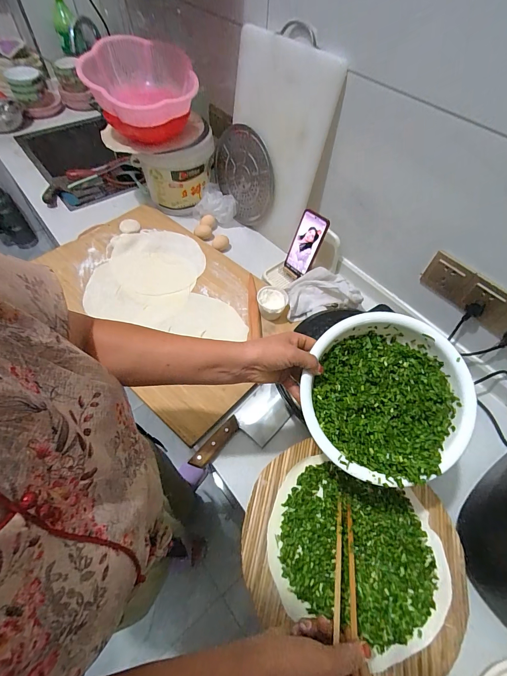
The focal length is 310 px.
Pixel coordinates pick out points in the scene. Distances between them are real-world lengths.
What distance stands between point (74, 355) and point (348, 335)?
346 mm

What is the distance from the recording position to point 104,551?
10.63 inches

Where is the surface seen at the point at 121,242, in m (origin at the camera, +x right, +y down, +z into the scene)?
(-0.382, -0.275, 0.911)

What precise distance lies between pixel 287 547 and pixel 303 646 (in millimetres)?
120

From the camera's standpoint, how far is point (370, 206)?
2.759 ft

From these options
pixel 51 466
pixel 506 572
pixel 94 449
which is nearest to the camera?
pixel 51 466

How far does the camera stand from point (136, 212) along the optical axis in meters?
1.00

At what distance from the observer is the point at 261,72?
2.587ft

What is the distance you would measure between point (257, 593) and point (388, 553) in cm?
19.1

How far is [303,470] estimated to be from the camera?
1.668 feet

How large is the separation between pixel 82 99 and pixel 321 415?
68.57 inches

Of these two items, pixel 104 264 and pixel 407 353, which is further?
pixel 104 264

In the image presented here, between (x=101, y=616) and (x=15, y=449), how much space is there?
156mm

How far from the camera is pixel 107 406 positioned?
324 mm

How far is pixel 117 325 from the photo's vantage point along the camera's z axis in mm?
407

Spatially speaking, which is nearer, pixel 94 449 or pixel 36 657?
pixel 36 657

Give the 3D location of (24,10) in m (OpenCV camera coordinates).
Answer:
(-0.993, -1.418, 1.366)

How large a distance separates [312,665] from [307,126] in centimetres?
97.5

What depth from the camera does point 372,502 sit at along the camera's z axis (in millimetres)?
484

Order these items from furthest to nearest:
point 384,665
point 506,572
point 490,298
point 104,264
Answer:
point 104,264
point 490,298
point 506,572
point 384,665

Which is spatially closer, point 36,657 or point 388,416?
point 36,657

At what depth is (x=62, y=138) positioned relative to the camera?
4.738 feet

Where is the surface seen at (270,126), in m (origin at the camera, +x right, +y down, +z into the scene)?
(0.044, -0.554, 0.823)
